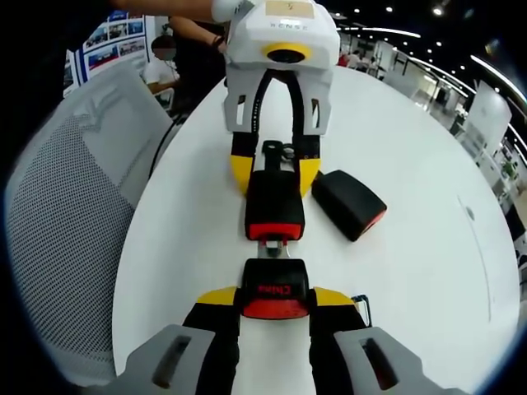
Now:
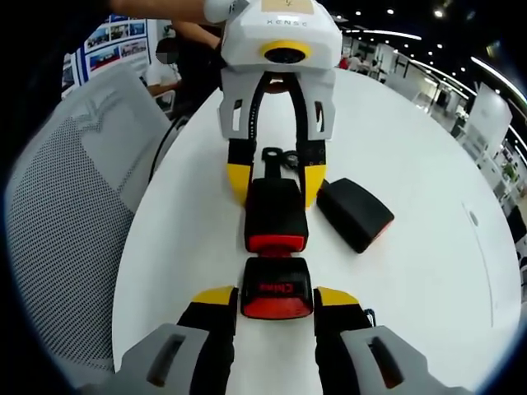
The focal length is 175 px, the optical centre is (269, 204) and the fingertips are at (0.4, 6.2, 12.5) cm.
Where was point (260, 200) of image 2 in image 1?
[260, 191]
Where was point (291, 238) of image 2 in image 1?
[289, 226]
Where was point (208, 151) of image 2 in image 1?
[208, 146]
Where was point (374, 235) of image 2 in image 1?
[367, 224]
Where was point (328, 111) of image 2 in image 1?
[324, 108]
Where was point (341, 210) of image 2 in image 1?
[335, 199]
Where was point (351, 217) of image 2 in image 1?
[344, 206]
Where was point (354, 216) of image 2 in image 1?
[347, 205]
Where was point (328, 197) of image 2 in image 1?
[322, 187]
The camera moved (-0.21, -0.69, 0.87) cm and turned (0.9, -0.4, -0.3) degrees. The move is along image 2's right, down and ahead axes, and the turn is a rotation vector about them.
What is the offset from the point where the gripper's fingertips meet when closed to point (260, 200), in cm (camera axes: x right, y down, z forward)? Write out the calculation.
Match in image 1: (260, 191)
Lens distortion: small
Corrected for the turn = (260, 191) rotated by (-0.9, 0.4, 0.3) degrees = (261, 194)
Parallax in y = 194 - 200 = -6 px, too small to triangulate
Depth by eye ~ 15.2 cm
Right of the camera = (x - centre x) * depth / focal length = (260 - 269) * 15.2 / 175 = -0.8 cm
Down from the camera = (y - centre y) * depth / focal length = (200 - 204) * 15.2 / 175 = -0.3 cm
From the fingertips = (right, down, depth) - fingertips = (-0.8, -0.3, 15.2) - (0.4, 6.2, 12.5) = (-1.2, -6.5, 2.7) cm
Between the fingers? no
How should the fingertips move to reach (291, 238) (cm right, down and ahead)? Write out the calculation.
Match in image 1: (289, 226)
Lens distortion: small
Corrected for the turn = (289, 226) rotated by (-0.9, 0.4, 0.3) degrees = (290, 229)
Parallax in y = 229 - 238 = -9 px, too small to triangulate
Depth by eye ~ 13.3 cm
Right of the camera = (x - centre x) * depth / focal length = (291 - 269) * 13.3 / 175 = 1.7 cm
Down from the camera = (y - centre y) * depth / focal length = (238 - 204) * 13.3 / 175 = 2.6 cm
From the fingertips = (right, down, depth) - fingertips = (1.7, 2.6, 13.3) - (0.4, 6.2, 12.5) = (1.3, -3.6, 0.8) cm
Between the fingers? no
